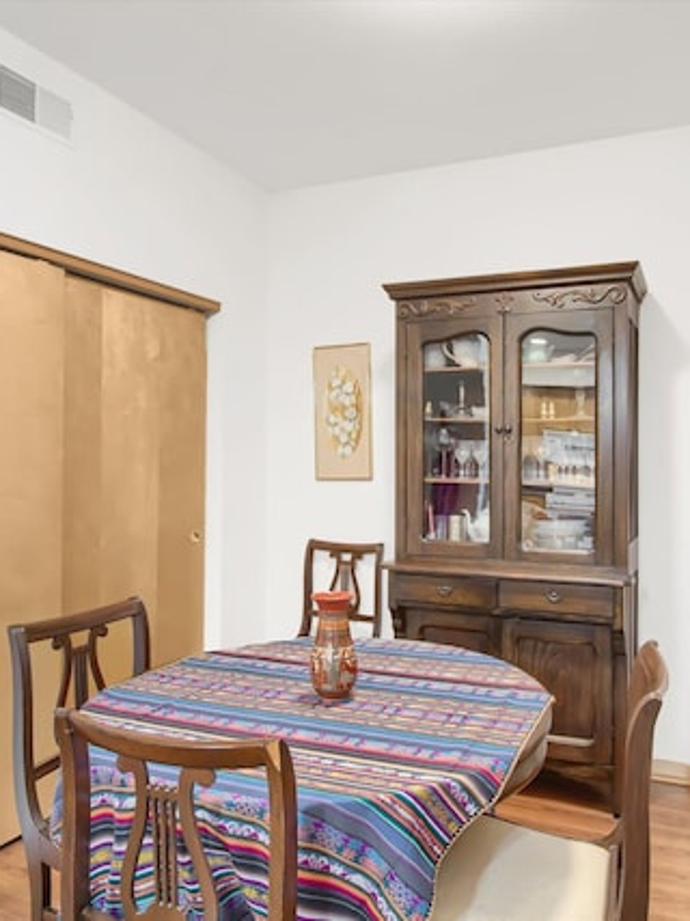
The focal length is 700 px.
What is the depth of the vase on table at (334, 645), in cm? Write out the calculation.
Opposite edges: (330, 590), (335, 700)
Actual size ≈ 26.5 cm
Size in the image = √((335 - 330)² + (700 - 590)²) = 110 px
Distance from the camera = focal length · actual size / size in the image = 700 · 26.5 / 110 = 168.6 cm
